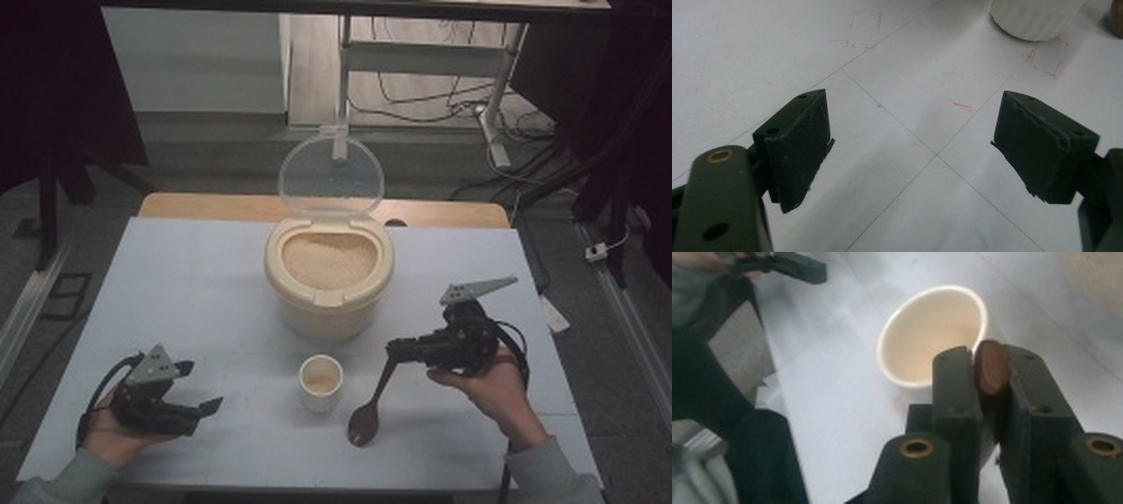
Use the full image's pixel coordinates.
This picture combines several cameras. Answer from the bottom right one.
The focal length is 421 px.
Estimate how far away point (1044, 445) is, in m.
0.078
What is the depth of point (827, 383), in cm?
33.7
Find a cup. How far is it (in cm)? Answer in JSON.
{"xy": [934, 333], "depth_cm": 24.9}
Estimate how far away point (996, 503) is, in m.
0.227
